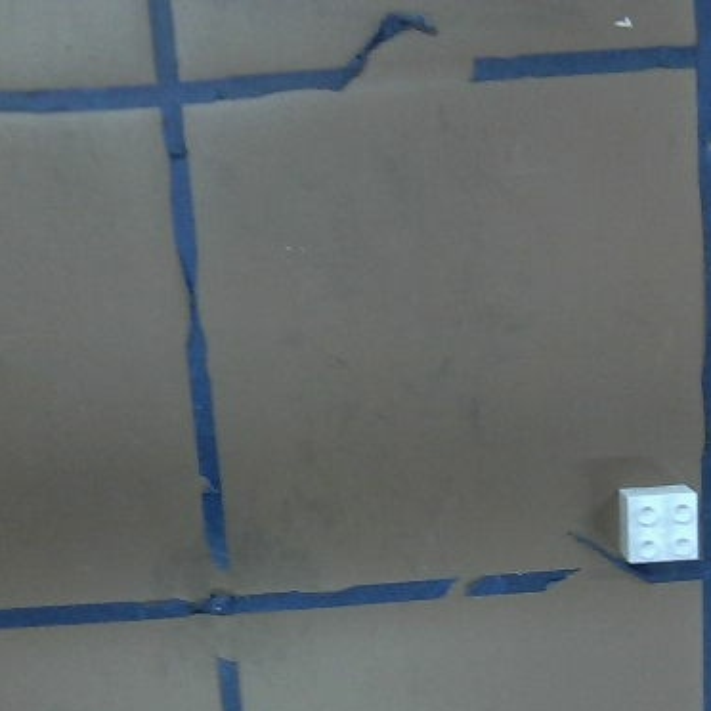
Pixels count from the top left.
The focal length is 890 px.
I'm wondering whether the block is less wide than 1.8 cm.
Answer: no
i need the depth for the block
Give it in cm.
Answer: approximately 41 cm
